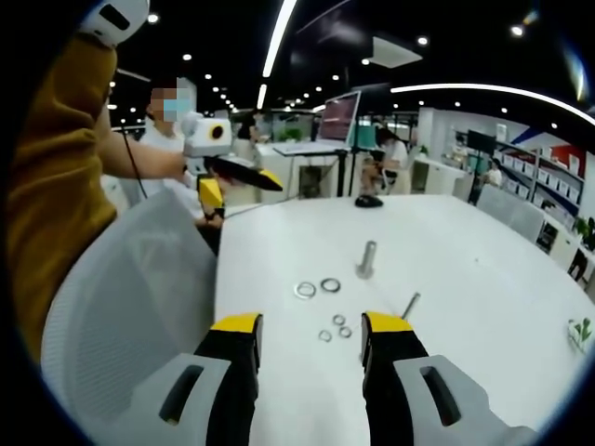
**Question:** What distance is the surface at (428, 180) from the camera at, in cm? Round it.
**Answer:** 267

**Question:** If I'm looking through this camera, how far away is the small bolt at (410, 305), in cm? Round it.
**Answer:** 22

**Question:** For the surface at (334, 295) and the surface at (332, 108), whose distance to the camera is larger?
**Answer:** surface at (332, 108)

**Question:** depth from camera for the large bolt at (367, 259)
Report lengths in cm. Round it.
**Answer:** 32

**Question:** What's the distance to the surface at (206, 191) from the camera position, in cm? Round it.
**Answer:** 23

